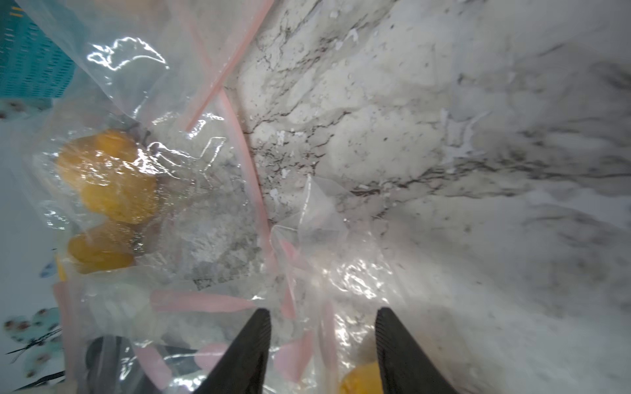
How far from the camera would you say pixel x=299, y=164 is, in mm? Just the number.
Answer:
164
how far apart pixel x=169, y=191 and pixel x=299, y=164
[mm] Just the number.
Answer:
188
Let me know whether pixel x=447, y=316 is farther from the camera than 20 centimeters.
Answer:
no
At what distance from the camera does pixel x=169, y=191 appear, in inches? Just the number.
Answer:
10.2
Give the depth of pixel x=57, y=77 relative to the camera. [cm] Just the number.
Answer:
31.1
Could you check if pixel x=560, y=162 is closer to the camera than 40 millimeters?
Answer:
no
